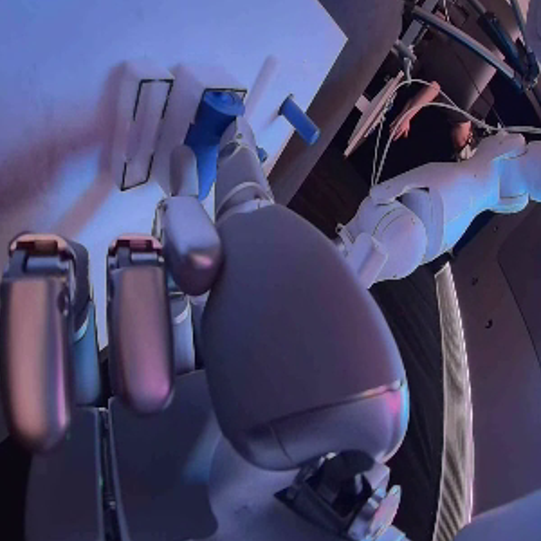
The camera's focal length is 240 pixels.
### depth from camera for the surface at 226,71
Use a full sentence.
In this image, the depth of the surface at 226,71 is roughly 12.6 cm.

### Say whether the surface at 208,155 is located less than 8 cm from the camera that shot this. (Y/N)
N

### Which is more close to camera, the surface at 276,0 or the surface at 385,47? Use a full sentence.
The surface at 276,0 and the surface at 385,47 differ in depth, and the closer of them is the surface at 276,0.

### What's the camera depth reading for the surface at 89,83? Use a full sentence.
The image puts the surface at 89,83 at a depth of 6.6 cm.

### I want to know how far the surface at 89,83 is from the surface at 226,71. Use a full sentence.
Measured point to point, the surface at 89,83 and the surface at 226,71 are 8.5 cm apart.

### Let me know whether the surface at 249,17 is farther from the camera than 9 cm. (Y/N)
Y

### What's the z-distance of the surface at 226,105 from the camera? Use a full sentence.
The z-distance from the camera to the surface at 226,105 is 11.3 cm.

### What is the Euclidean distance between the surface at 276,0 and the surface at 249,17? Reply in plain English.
Straight-line distance, the surface at 276,0 to the surface at 249,17: 2.5 cm.

